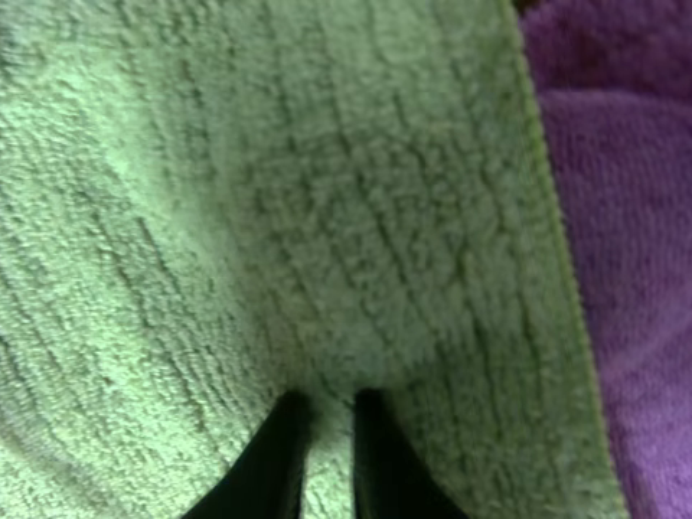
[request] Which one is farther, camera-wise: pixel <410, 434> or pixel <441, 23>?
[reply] pixel <410, 434>
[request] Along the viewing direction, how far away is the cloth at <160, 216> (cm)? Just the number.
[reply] 7.8
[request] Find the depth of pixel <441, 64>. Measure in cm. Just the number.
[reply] 7.1
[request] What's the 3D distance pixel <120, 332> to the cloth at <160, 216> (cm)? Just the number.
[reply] 2.5
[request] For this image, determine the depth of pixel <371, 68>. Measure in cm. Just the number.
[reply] 7.1
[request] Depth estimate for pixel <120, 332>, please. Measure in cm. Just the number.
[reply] 8.7
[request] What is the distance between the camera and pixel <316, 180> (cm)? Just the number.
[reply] 7.6
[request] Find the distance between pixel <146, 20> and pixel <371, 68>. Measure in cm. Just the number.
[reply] 3.5
